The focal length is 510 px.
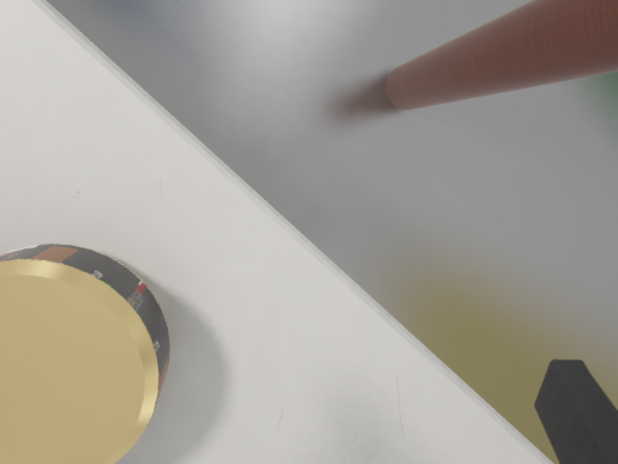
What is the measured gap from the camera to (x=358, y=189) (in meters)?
1.045

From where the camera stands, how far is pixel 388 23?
3.257ft

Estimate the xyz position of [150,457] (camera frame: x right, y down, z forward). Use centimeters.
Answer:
(-6.9, 9.7, 21.8)

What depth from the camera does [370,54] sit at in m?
0.999

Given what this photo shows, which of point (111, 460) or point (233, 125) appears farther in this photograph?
point (233, 125)

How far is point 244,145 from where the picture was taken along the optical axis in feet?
3.286

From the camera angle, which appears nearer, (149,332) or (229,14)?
(149,332)

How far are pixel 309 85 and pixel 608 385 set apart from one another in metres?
0.985

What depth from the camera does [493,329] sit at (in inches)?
44.80

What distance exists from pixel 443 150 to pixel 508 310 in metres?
0.393

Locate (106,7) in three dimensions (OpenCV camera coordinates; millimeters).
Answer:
(-372, -412, 928)

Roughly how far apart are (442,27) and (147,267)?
965mm

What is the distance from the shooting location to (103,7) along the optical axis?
0.928m

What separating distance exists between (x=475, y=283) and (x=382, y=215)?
10.41 inches

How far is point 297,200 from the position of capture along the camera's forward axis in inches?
40.70

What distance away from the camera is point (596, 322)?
1166mm

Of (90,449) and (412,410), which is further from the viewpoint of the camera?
(412,410)

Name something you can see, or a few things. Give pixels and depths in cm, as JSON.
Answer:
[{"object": "can", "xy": [75, 356], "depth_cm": 17.1}]
